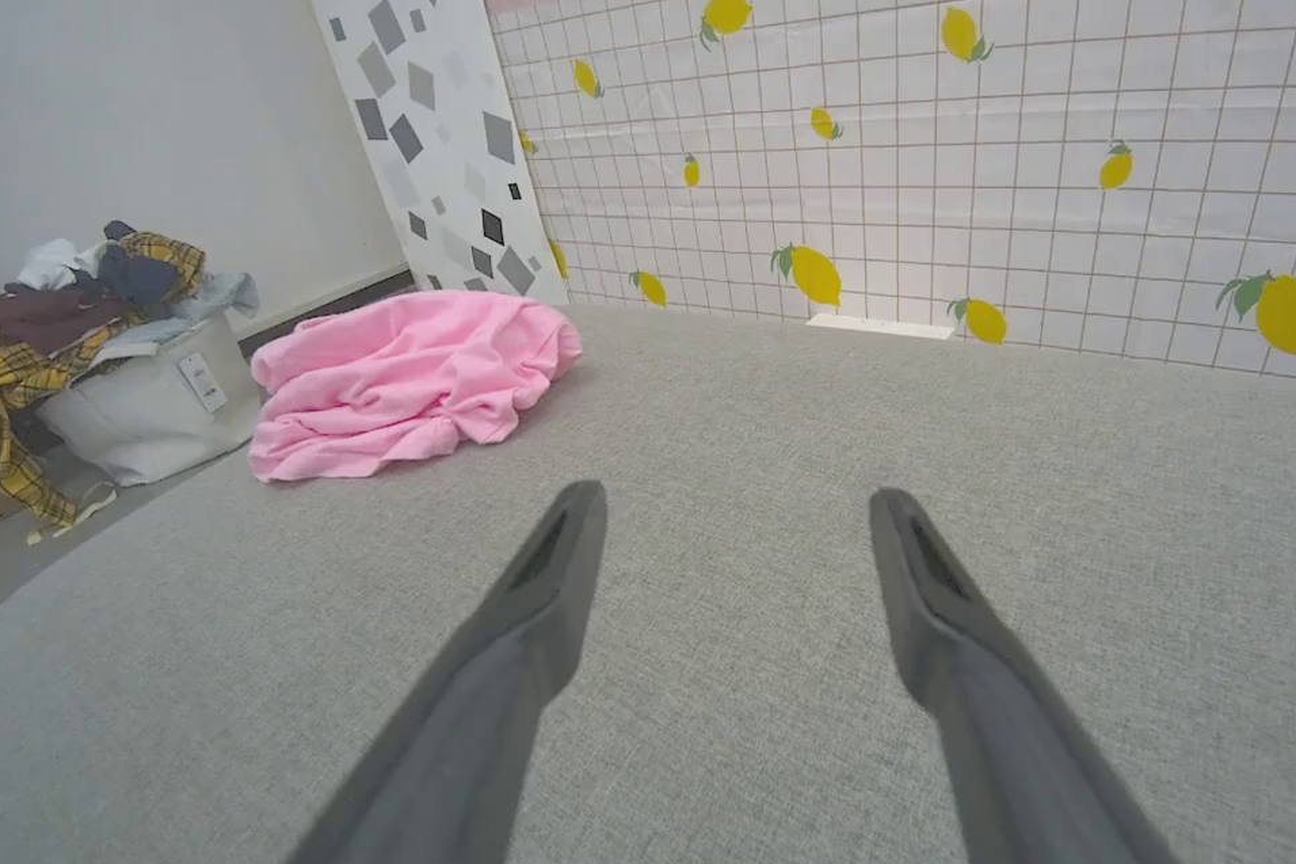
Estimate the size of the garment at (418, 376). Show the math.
Real span ≈ 19.6 cm
Edge pixels: (262, 416), (577, 336)
Span in the image = √((577 − 262)² + (416 − 336)²) = 325 px
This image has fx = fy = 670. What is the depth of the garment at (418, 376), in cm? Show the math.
Depth = focal length × real span ÷ span in the image = 670 × 19.6 ÷ 325 = 40.4 cm
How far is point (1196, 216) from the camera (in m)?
0.699
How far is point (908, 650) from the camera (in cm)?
8.6
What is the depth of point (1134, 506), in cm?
25.9
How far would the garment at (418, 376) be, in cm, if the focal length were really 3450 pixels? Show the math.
Depth = focal length × real span ÷ span in the image = 3450 × 19.6 ÷ 325 = 208.1 cm
